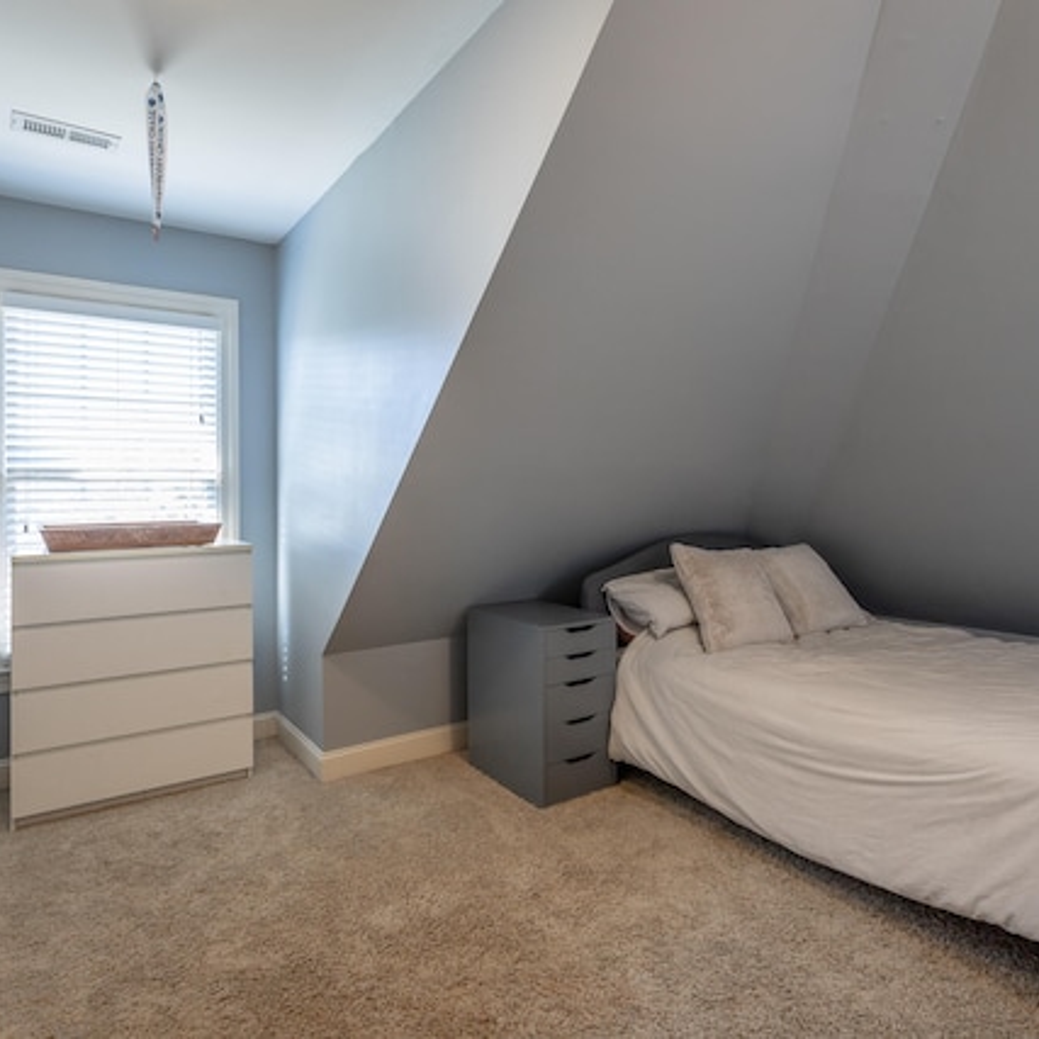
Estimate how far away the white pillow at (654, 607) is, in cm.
311.7
